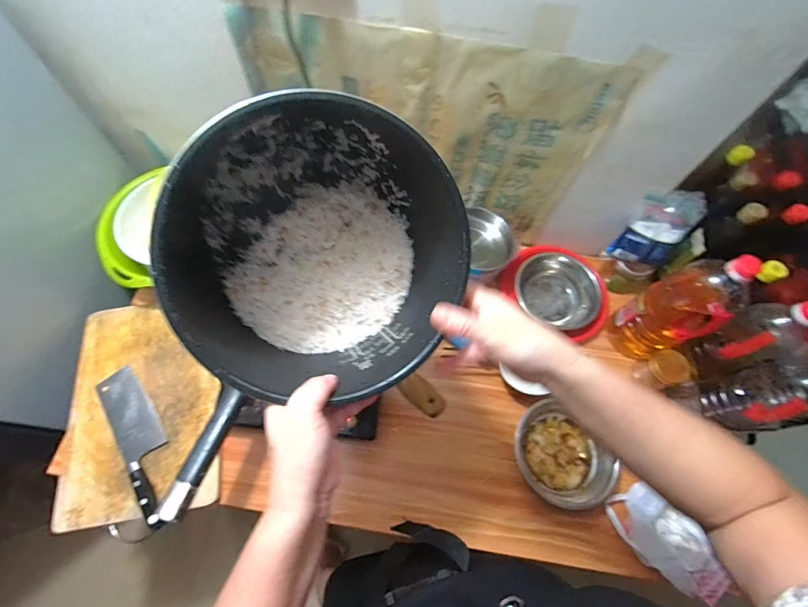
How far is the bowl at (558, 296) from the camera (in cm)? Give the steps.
Opposite edges: (514, 291), (602, 291)
Physical size ≈ 18.0 cm
Size in the image = 602 − 514 = 88 px
Focal length ≈ 380 px
Distance = focal length × physical size ÷ size in the image = 380 × 18.0 ÷ 88 = 77.7 cm
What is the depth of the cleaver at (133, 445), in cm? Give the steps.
Opposite edges: (108, 378), (162, 525)
Physical size ≈ 26.7 cm
Size in the image = √((162 − 108)² + (525 − 378)²) = 157 px
Distance = focal length × physical size ÷ size in the image = 380 × 26.7 ÷ 157 = 64.6 cm
